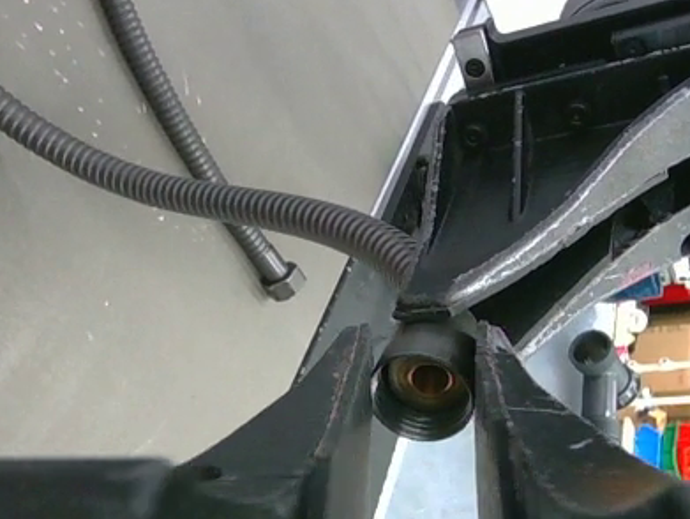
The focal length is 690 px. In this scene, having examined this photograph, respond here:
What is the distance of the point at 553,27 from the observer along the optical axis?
0.641 feet

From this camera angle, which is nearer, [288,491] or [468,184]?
[288,491]

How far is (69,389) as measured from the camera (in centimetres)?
31.3

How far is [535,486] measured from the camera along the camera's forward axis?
0.066 meters

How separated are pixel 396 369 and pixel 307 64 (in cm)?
38.1

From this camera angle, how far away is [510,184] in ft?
0.584

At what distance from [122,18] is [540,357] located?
59.7 cm

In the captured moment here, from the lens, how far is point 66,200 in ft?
1.057

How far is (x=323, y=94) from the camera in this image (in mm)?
499

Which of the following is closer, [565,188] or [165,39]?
[565,188]

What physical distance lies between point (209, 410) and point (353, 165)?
0.223 meters

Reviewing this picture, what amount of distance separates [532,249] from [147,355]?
0.802ft

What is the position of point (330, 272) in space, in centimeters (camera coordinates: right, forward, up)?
(-0.9, 48.0, -0.9)

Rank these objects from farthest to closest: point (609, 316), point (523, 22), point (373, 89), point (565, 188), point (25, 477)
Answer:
1. point (609, 316)
2. point (523, 22)
3. point (373, 89)
4. point (565, 188)
5. point (25, 477)

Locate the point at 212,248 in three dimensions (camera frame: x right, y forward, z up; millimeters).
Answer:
(-72, 392, 6)

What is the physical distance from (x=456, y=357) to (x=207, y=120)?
0.299 metres

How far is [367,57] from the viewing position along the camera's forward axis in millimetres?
556

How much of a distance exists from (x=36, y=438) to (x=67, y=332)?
0.150 ft

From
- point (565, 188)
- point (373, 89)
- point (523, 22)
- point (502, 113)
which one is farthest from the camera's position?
point (523, 22)

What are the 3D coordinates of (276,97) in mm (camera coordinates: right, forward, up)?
(-44, 454, 105)

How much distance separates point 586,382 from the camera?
2.828 ft

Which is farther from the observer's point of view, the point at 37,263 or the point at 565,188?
the point at 37,263

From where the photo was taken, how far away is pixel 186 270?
375mm
